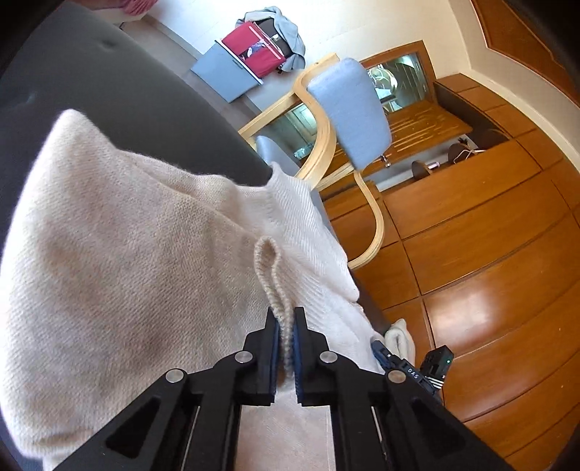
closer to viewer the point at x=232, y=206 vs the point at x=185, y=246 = The point at x=185, y=246.
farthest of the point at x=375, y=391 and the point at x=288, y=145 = The point at x=288, y=145.
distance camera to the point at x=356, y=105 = 596 mm.
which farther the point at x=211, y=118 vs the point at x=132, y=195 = The point at x=211, y=118.
